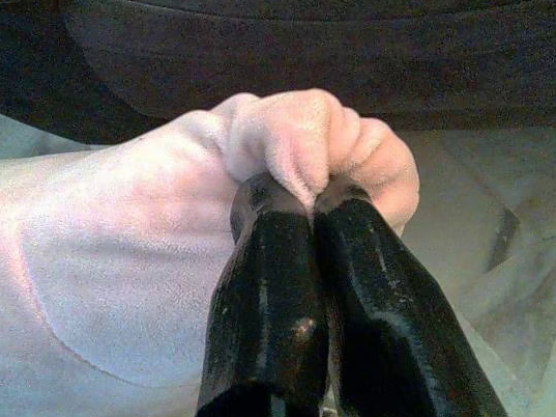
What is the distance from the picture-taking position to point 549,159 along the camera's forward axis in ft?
2.512

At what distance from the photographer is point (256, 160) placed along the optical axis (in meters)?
0.098

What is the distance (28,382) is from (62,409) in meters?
0.015

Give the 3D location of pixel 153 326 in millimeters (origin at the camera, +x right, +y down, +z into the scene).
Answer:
(-35, 34, 118)

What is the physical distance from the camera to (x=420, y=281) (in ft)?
0.210

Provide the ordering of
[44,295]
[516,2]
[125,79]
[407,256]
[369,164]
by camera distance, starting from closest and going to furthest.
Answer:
1. [407,256]
2. [369,164]
3. [44,295]
4. [516,2]
5. [125,79]

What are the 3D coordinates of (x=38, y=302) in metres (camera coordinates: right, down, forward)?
(-0.074, 0.029, 0.127)

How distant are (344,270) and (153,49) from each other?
0.330 meters

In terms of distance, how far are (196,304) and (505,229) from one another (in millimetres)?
741

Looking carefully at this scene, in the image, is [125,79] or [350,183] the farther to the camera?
[125,79]

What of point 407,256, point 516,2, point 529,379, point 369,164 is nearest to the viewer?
point 407,256

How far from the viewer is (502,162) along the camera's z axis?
772 mm

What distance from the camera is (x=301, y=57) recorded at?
0.340 m

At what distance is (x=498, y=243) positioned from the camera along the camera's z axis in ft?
2.366

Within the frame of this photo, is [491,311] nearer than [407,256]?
No

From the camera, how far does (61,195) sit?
0.418 ft

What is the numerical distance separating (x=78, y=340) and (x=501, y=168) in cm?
80.4

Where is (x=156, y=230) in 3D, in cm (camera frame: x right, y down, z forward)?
(-3.4, 0.6, 11.5)

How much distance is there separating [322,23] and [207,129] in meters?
0.243

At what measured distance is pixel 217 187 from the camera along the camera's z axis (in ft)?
0.371

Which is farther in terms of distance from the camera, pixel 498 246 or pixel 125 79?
pixel 498 246

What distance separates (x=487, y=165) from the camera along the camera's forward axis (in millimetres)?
773

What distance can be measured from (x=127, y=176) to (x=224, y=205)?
0.100 feet
